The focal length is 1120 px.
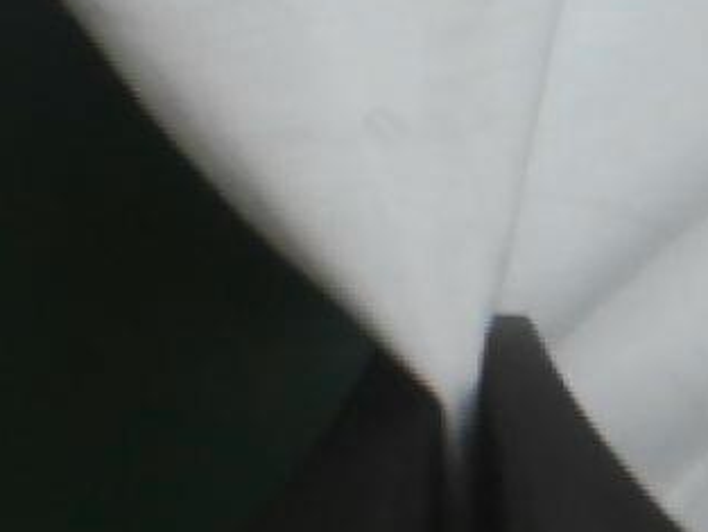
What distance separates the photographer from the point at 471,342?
0.110 m

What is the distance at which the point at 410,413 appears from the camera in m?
0.096

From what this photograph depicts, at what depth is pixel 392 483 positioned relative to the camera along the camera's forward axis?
86 mm

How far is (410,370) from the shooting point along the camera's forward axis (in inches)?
4.08

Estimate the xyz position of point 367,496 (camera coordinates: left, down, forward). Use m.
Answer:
(-0.001, 0.016, 0.085)

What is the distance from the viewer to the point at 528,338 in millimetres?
110

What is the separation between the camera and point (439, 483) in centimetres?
9.9

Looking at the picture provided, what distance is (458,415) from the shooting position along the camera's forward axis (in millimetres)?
105

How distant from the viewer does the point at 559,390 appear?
100mm

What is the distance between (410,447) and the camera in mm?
92
